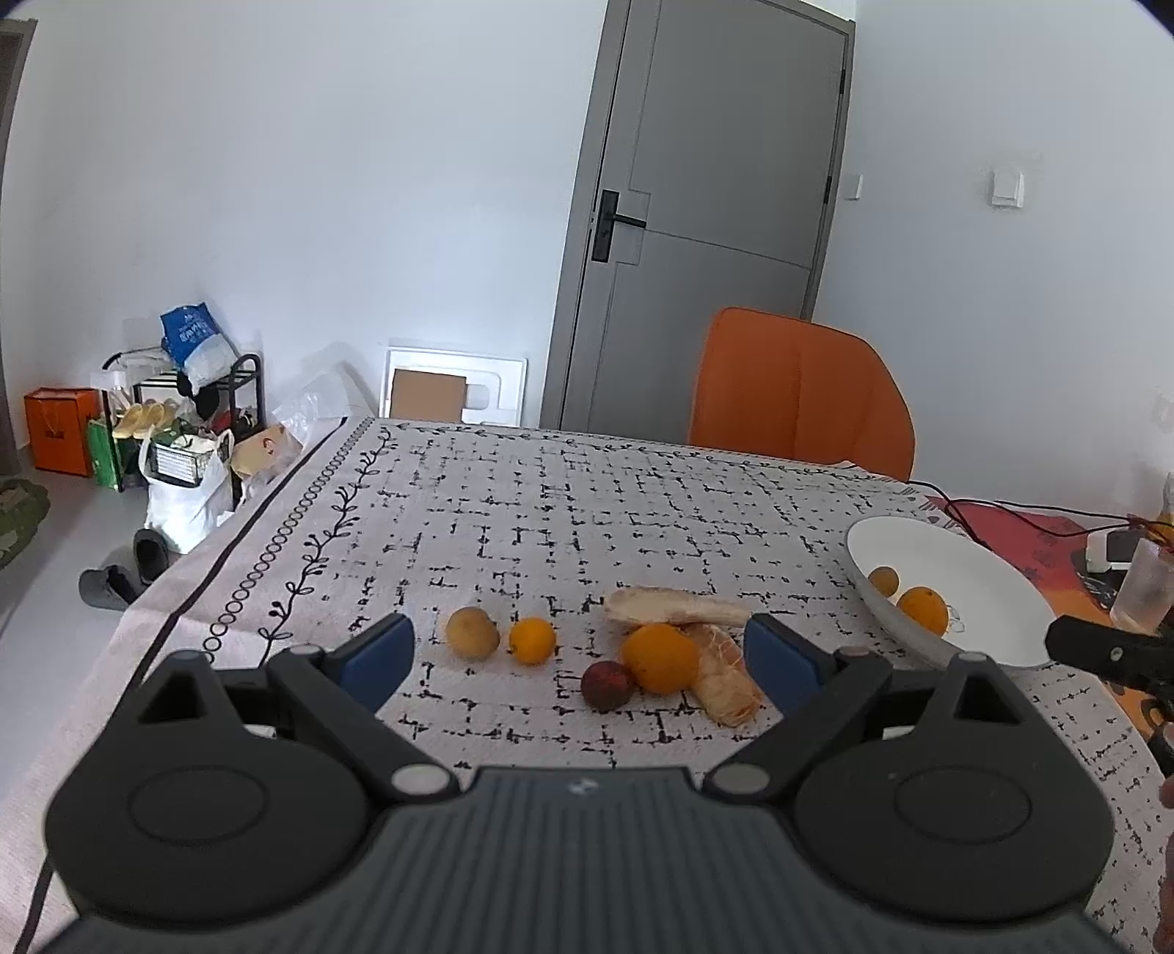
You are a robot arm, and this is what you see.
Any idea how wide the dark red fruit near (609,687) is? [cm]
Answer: It measures about 2.6 centimeters.
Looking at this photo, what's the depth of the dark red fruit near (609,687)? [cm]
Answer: That's 24.7 centimeters.
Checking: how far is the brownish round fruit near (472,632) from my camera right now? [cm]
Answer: The camera is 26.2 centimeters from the brownish round fruit near (472,632).
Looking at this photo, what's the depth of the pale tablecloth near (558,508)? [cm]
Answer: Looks like 42.8 centimeters.
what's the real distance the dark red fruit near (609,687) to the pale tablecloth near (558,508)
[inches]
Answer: Around 7.9 inches.
